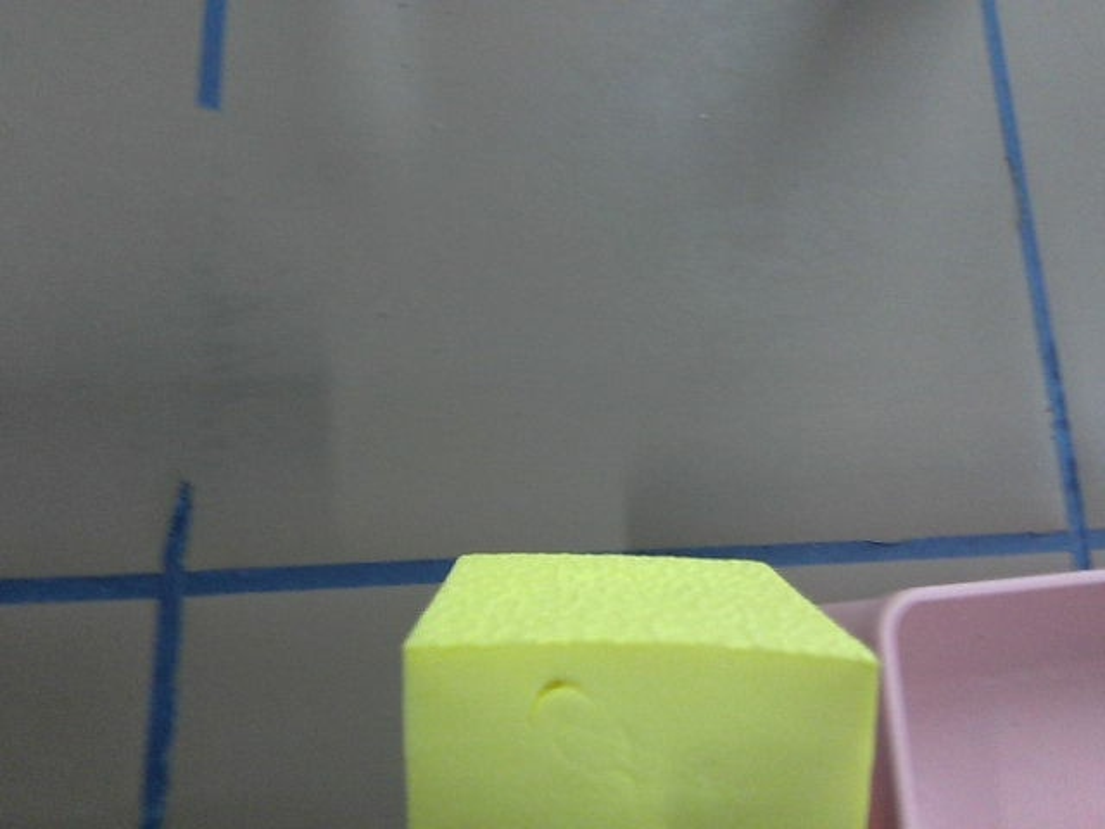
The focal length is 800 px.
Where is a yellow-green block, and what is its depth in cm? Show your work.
Pixel: (589, 691)
Opposite edges: (404, 691), (876, 691)
Size in the image = 876 - 404 = 472 px
Real size ≈ 7.5 cm
Distance from the camera = focal length * real size / size in the image = 800 * 7.5 / 472 = 12.7 cm
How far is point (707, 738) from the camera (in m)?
0.12
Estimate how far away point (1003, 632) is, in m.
0.35
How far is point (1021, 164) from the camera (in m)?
0.41
